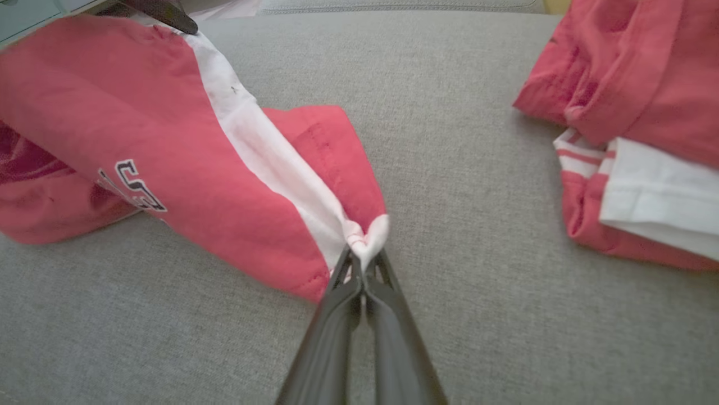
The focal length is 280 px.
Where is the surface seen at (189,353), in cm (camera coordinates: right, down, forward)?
(-7.4, 5.5, 11.8)

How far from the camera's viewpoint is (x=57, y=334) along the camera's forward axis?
0.435 ft

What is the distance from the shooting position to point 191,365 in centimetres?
11.7

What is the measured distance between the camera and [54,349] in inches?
5.13

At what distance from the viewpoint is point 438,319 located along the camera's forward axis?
0.11m

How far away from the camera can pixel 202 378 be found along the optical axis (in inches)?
4.52

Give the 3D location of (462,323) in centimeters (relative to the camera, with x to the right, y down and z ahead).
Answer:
(4.0, 3.9, 10.9)

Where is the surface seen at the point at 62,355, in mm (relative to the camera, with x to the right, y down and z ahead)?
(-147, 64, 129)

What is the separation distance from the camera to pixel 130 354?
4.85 inches

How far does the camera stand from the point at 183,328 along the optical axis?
121mm

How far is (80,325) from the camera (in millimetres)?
132

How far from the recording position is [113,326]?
128 millimetres
